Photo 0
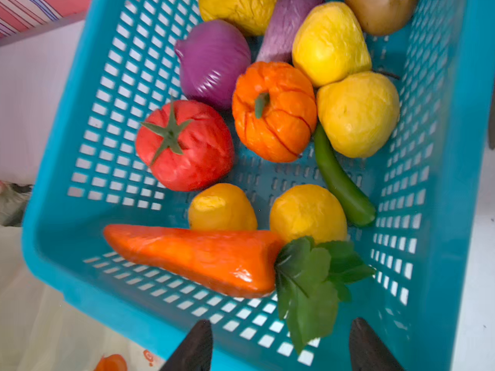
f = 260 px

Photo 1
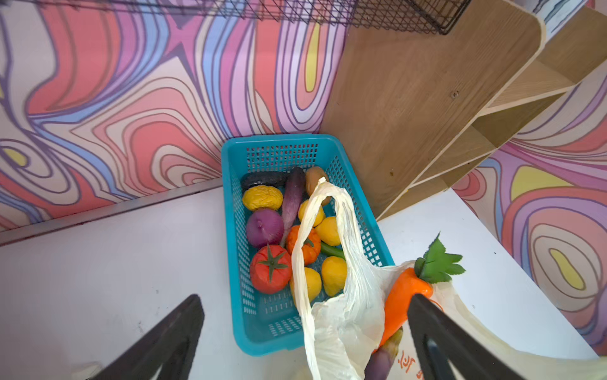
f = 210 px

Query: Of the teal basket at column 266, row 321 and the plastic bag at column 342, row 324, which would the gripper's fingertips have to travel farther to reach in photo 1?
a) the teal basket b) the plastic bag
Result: a)
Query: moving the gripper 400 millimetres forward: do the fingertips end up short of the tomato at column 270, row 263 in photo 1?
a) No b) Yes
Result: a)
